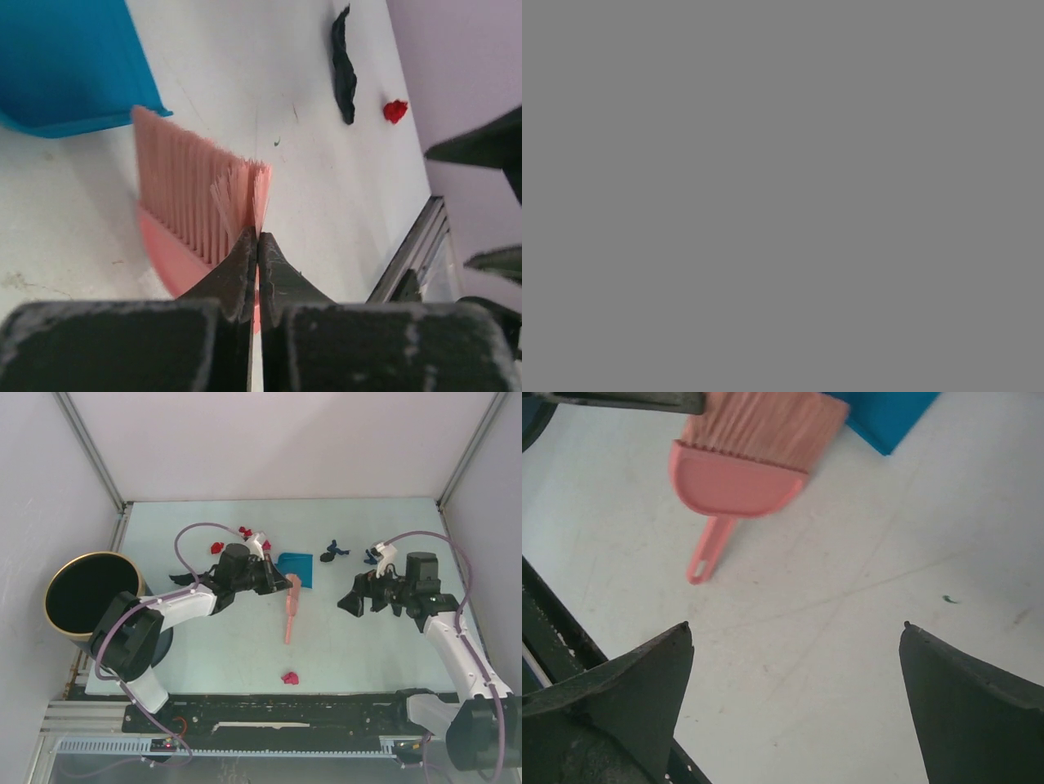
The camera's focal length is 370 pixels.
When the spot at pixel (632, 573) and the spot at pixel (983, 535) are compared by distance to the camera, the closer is the spot at pixel (983, 535).
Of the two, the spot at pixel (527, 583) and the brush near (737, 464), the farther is the spot at pixel (527, 583).
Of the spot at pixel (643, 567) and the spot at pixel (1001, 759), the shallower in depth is the spot at pixel (1001, 759).
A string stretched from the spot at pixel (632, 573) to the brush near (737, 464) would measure 20 cm.
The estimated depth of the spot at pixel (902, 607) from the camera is 28 cm.
